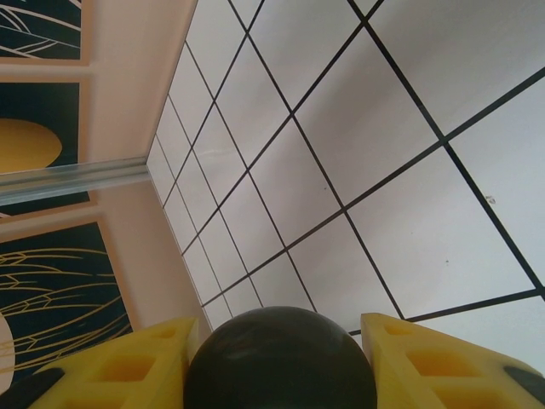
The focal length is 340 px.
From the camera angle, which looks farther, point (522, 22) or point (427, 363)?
point (522, 22)

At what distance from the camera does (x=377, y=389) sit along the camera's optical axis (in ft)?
0.258

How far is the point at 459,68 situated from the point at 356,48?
7.7 cm

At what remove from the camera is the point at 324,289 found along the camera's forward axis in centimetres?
32.8

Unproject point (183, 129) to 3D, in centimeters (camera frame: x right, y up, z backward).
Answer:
(-13.1, 11.7, -49.7)

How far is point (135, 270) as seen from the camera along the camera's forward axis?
63.8 cm

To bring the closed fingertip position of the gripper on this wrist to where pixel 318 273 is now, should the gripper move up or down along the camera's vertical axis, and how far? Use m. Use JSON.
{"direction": "down", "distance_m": 0.030}

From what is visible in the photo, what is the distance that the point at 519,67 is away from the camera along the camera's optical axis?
0.559 feet

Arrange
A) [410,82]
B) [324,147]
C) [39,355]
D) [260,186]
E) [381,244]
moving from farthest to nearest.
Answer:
[39,355] > [260,186] > [324,147] > [381,244] > [410,82]

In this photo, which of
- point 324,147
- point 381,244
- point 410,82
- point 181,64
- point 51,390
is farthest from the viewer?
point 181,64

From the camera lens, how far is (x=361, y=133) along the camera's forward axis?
255mm

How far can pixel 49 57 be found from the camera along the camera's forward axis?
416 mm

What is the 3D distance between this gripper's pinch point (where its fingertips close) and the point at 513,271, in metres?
0.170

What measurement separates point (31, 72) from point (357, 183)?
434 millimetres

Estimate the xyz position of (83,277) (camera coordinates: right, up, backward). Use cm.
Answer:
(-33.6, -12.3, -59.5)

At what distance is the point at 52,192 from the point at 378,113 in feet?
2.031

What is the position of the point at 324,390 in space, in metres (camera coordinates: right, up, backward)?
(0.011, -0.039, -0.072)

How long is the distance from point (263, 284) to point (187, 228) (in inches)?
8.32

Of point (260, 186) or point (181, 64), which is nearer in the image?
point (260, 186)

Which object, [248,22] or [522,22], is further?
[248,22]

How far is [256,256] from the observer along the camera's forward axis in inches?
16.29

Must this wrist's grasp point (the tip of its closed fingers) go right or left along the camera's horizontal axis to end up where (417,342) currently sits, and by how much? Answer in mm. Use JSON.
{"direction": "right", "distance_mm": 29}

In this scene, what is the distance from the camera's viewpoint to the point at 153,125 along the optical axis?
0.598 m

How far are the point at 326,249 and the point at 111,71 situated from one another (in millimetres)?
397

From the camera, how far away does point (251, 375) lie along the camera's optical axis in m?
0.074

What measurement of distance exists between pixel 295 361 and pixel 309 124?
0.810ft

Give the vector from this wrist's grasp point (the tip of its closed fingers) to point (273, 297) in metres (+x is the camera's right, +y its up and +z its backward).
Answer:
(0.000, -0.073, -0.312)
